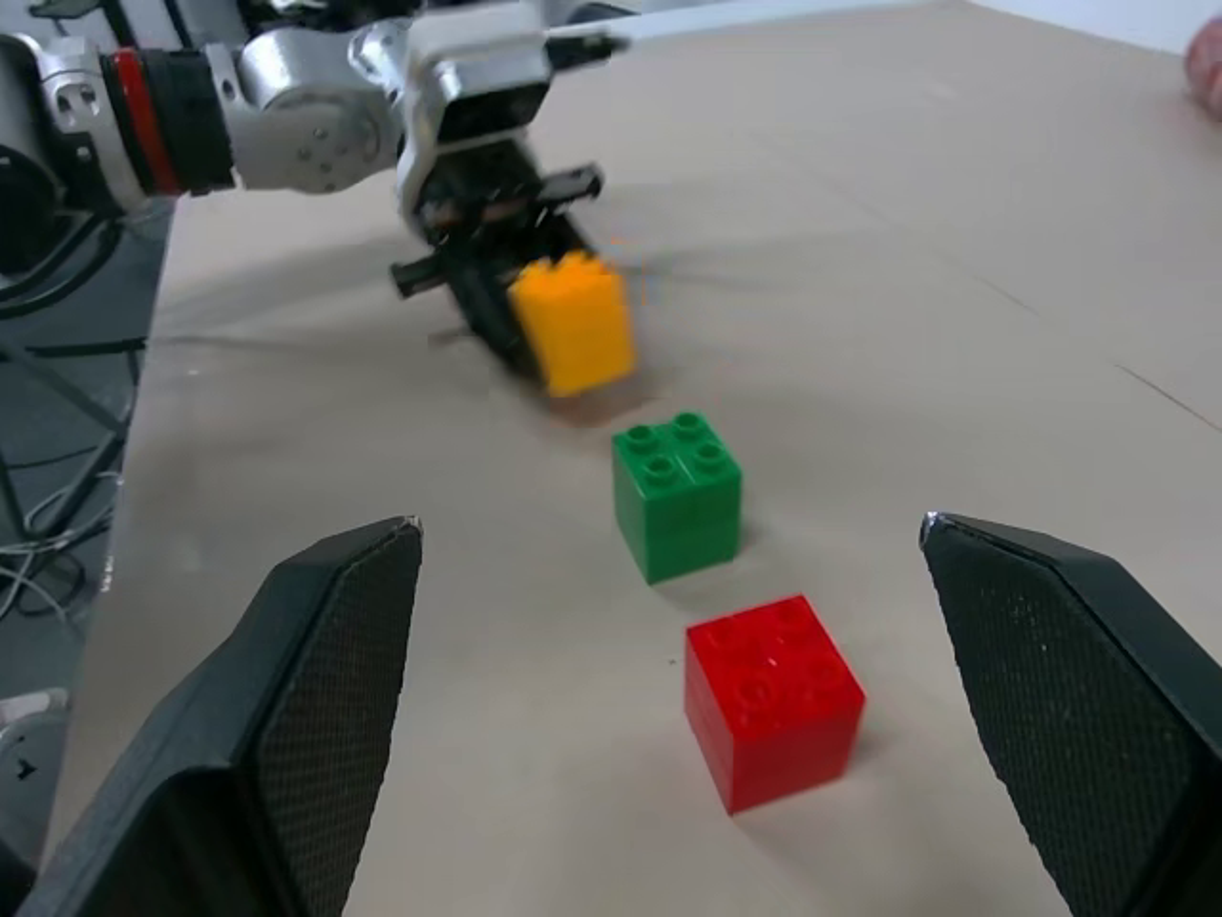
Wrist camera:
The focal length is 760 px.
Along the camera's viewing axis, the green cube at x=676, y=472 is 20.9cm out.
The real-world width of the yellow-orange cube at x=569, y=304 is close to 3.7cm.
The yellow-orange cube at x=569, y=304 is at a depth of 25.6cm.
